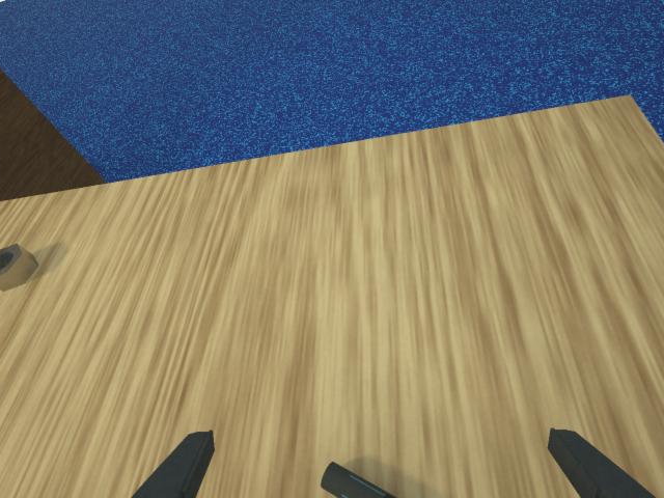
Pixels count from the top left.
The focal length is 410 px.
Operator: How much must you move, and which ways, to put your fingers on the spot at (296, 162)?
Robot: Left: 5.5 cm, up: 5.8 cm, forward: 32.7 cm.
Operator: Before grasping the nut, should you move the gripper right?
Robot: No.
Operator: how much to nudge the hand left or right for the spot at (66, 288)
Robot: Left: 26.5 cm.
